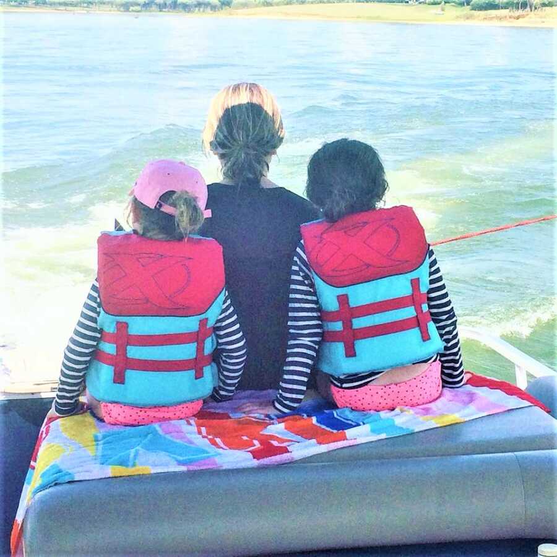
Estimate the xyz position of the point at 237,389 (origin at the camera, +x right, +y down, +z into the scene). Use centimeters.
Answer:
(-8, 22, 164)

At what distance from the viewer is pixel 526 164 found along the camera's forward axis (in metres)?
8.02

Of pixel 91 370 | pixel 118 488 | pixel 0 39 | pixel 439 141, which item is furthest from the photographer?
pixel 0 39

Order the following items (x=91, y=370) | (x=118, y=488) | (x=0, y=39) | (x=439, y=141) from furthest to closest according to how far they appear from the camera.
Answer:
1. (x=0, y=39)
2. (x=439, y=141)
3. (x=91, y=370)
4. (x=118, y=488)

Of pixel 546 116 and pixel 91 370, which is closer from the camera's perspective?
pixel 91 370

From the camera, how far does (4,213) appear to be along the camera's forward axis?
683 centimetres

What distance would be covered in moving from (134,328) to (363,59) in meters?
10.8

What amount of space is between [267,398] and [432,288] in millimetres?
380

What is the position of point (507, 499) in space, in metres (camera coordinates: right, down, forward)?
(0.34, 0.33, 1.22)

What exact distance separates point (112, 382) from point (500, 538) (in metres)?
0.66

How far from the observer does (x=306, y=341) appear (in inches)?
57.0

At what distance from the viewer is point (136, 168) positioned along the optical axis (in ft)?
23.5

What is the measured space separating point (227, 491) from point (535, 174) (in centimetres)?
714

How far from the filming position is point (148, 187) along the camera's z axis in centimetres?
136

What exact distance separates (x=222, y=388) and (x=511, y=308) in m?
4.25

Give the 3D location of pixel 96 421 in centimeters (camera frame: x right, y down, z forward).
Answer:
(-31, 24, 140)

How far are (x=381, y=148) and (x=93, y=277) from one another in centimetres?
375

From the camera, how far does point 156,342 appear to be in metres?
1.36

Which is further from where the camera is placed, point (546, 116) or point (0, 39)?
point (0, 39)

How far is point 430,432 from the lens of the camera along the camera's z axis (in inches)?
53.1

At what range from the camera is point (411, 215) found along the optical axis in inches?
57.4

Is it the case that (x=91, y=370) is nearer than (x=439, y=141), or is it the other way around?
(x=91, y=370)

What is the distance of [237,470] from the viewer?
4.00 ft
